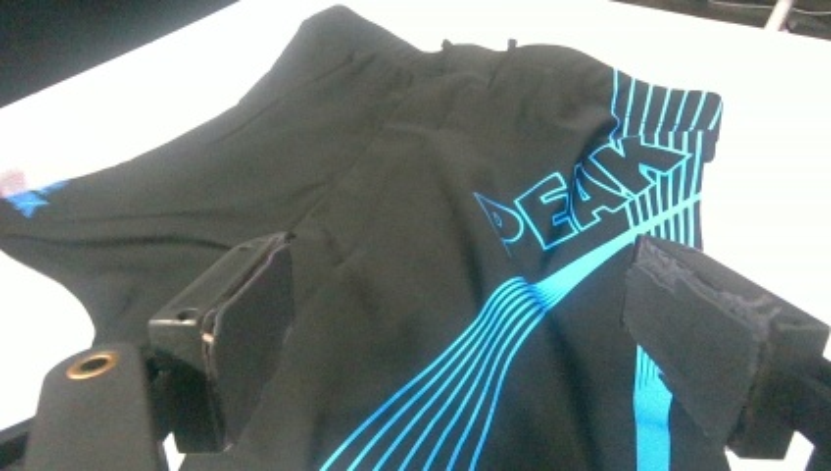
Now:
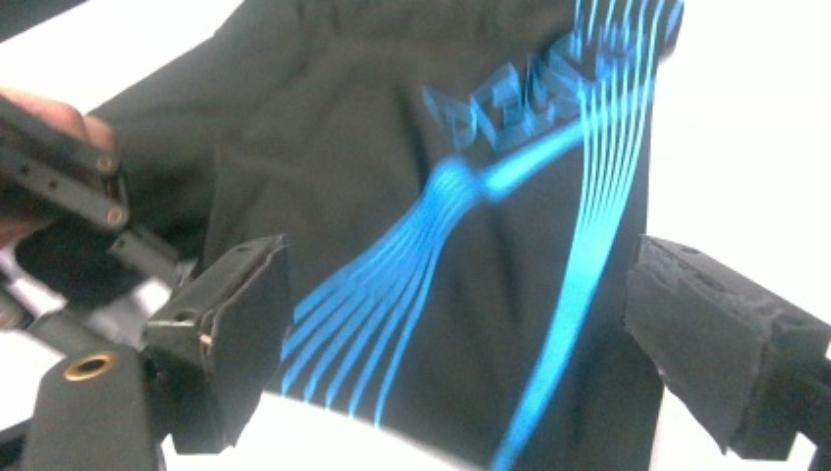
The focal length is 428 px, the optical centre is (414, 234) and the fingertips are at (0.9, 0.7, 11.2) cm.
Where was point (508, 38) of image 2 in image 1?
[549, 135]
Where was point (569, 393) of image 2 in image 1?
out of view
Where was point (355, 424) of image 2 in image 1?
out of view
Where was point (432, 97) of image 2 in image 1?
[479, 196]
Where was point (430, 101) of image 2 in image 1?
[477, 200]
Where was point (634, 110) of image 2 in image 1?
[681, 210]
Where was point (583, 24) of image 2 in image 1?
[619, 127]
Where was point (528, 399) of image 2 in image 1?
out of view
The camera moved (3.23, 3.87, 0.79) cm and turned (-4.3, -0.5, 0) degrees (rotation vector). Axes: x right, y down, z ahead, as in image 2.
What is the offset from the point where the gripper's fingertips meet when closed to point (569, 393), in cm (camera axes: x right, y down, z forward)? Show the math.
Match in image 1: out of view, so can't triangulate
Estimated depth ≈ 15.1 cm
Right of the camera = (x - centre x) · depth / focal length = (569 - 414) · 15.1 / 428 = 5.5 cm
Down from the camera = (y - centre y) · depth / focal length = (393 - 234) · 15.1 / 428 = 5.6 cm
From the fingertips = (right, down, depth) - fingertips = (5.5, 5.6, 15.1) - (0.9, 0.7, 11.2) = (4.6, 4.9, 3.9) cm
Between the fingers? no
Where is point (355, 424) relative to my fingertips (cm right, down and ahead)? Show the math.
Match in image 1: out of view, so can't triangulate
Estimated depth ≈ 15.9 cm
Right of the camera = (x - centre x) · depth / focal length = (355 - 414) · 15.9 / 428 = -2.2 cm
Down from the camera = (y - centre y) · depth / focal length = (424 - 234) · 15.9 / 428 = 7.1 cm
From the fingertips = (right, down, depth) - fingertips = (-2.2, 7.1, 15.9) - (0.9, 0.7, 11.2) = (-3.1, 6.4, 4.7) cm
Between the fingers? no
